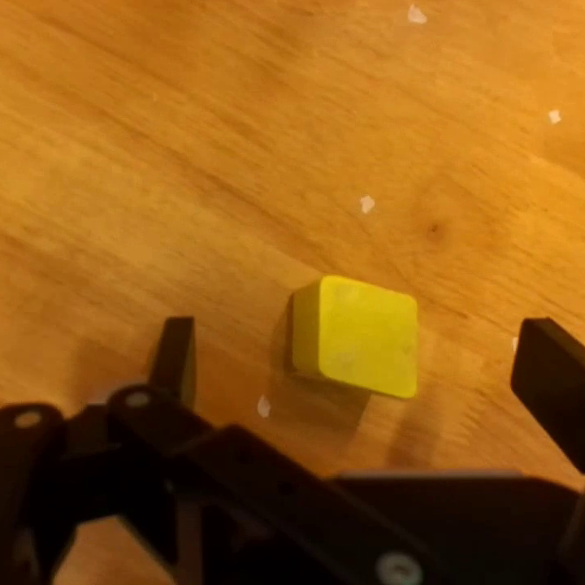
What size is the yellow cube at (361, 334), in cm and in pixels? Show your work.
Physical span: about 4.0 cm
Endpoints: (293, 318), (417, 348)
Span in the image = sqrt((417 - 293)^2 + (348 - 318)^2) = 128 px
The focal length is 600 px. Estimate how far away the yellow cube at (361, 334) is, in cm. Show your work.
Depth = focal length * physical span / span in the image = 600 * 4.0 / 128 = 18.8 cm
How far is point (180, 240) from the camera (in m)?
0.197
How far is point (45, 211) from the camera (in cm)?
19.1
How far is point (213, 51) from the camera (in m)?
0.207
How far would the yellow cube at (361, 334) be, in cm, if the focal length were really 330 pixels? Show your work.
Depth = focal length * physical span / span in the image = 330 * 4.0 / 128 = 10.3 cm
